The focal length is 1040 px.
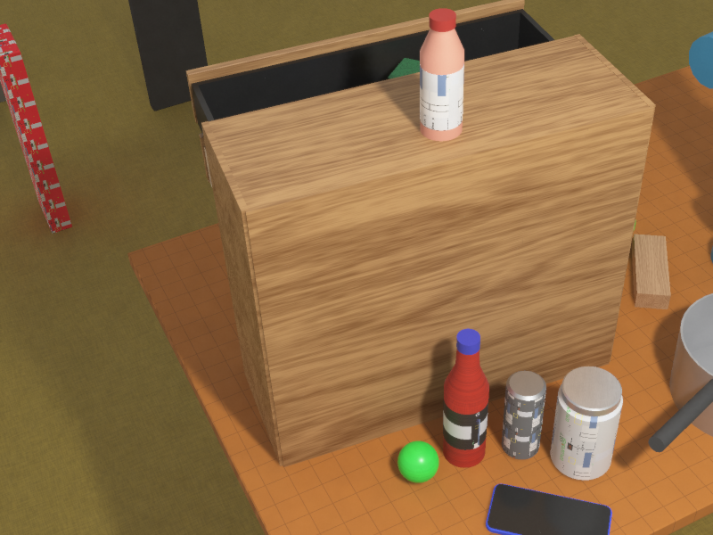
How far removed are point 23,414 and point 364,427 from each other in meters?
1.477

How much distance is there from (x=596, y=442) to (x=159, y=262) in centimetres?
82.3

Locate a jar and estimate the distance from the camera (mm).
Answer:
(585, 423), 1335 mm

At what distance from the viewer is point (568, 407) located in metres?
1.345

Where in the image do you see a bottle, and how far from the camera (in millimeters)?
(441, 78), 1176 millimeters

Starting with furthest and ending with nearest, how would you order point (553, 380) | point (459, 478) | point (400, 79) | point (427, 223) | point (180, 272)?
point (180, 272) → point (553, 380) → point (459, 478) → point (400, 79) → point (427, 223)

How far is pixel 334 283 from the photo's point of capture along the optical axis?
1.267m

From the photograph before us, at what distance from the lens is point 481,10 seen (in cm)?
149.0

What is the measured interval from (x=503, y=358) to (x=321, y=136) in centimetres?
44.4

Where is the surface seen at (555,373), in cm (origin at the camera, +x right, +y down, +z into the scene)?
(29.7, 15.7, 154.3)

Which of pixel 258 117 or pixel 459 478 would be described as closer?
pixel 258 117

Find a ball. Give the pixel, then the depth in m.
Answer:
[418, 462], 1.393 m

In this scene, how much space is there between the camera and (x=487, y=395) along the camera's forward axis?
53.72 inches

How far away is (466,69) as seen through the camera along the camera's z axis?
53.10 inches

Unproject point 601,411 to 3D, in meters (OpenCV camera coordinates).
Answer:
(0.312, 0.184, 1.323)

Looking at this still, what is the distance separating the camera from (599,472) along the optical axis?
1.408 meters

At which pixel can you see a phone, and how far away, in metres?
[544,514], 1.374 metres

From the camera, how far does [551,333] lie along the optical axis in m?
1.479

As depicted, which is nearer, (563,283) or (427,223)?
(427,223)

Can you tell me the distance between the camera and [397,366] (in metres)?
1.406

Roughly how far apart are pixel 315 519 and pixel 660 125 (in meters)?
1.102
